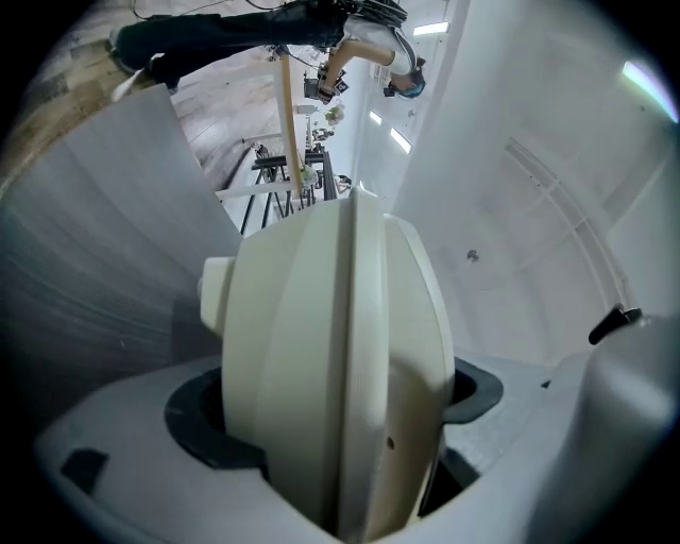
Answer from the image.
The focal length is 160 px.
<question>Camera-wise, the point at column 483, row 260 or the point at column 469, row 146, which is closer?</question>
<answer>the point at column 469, row 146</answer>
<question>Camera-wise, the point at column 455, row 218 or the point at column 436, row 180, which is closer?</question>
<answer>the point at column 436, row 180</answer>
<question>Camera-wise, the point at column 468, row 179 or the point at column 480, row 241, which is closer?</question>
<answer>the point at column 468, row 179</answer>
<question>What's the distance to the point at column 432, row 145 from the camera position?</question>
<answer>approximately 152 cm</answer>
